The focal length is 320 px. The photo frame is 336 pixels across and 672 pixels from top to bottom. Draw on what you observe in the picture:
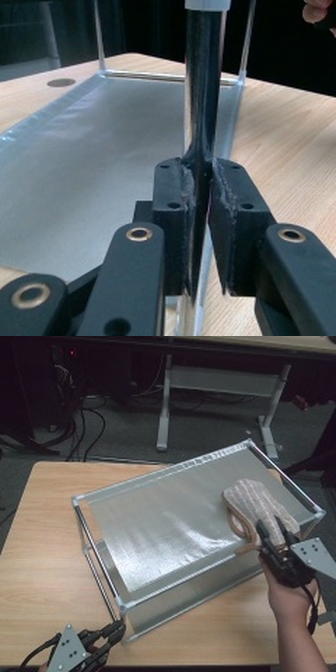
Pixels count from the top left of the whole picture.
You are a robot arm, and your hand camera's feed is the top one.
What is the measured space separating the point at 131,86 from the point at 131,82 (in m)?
0.026

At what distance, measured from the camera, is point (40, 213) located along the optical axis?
0.266m

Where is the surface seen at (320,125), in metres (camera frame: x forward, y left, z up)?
(0.418, -0.202, 0.056)

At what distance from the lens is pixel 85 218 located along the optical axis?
0.260m

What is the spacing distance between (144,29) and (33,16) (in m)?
0.687

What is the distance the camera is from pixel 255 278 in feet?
0.260

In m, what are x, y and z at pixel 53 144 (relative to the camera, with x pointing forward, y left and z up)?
(0.370, 0.135, 0.027)

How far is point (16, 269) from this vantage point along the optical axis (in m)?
0.215

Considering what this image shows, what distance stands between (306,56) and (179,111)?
2.530ft

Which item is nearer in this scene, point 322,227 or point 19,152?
point 322,227

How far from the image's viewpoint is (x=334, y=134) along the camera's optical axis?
15.59 inches

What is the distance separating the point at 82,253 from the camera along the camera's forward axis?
0.749ft

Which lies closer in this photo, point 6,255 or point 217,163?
point 217,163

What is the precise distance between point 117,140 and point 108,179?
82 mm

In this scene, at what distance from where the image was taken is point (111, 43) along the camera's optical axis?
2.036 metres

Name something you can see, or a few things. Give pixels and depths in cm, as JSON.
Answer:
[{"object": "corner post", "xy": [204, 102], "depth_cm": 9.0}]

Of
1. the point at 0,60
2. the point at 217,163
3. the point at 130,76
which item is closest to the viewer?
the point at 217,163

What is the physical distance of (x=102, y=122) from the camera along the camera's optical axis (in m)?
0.421
